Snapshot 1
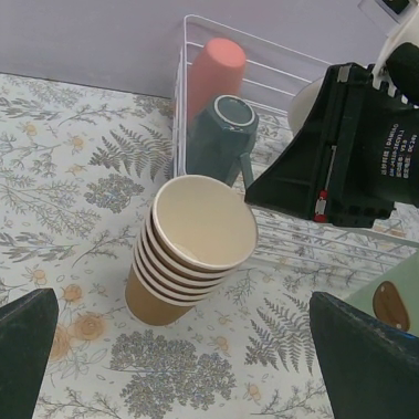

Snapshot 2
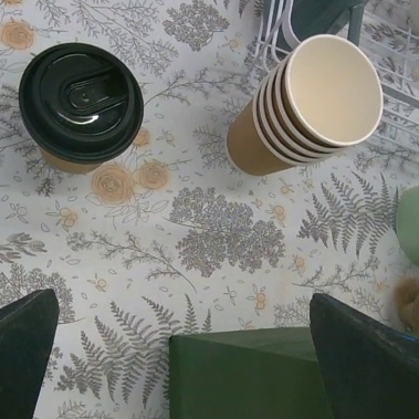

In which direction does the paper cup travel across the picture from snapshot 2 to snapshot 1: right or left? left
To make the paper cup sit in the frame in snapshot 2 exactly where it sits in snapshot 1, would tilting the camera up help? yes
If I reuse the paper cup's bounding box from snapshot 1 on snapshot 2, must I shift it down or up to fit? up
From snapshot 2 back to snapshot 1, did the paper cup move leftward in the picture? yes
